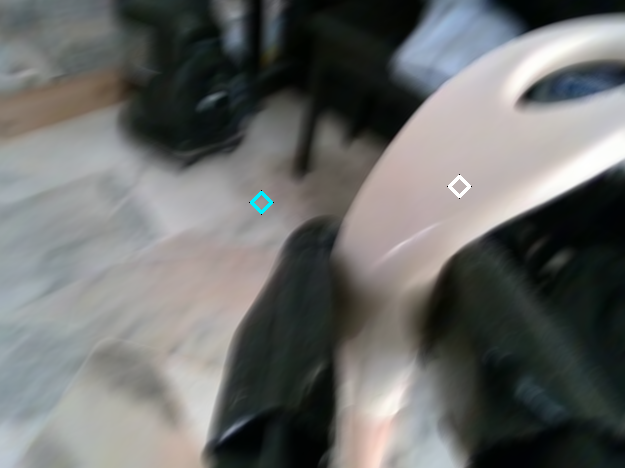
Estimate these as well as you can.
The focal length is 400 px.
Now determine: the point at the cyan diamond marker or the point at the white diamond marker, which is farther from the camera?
The point at the cyan diamond marker.
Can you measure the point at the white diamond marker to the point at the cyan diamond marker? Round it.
My estimate is 103 cm.
